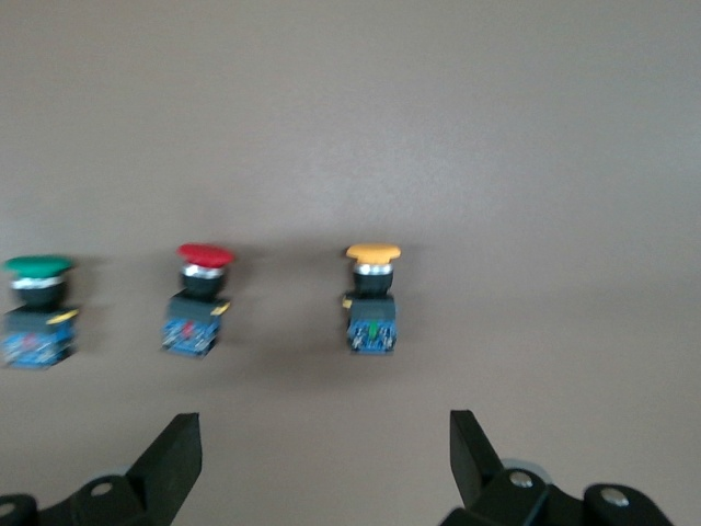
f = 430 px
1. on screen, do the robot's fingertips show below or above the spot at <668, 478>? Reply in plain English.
The robot's fingertips appear above the spot at <668, 478> in the photo.
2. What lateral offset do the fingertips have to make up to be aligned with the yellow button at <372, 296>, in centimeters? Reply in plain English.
Compared with the fingertips, the yellow button at <372, 296> sits off to the side by 2.7 centimeters right.
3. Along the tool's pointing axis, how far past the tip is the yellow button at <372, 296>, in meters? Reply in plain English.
For the fingertips to be even with the yellow button at <372, 296>, the arm must advance 0.159 meters.
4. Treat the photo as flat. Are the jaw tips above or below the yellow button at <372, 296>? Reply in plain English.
In the photo, the jaw tips are below the yellow button at <372, 296>.
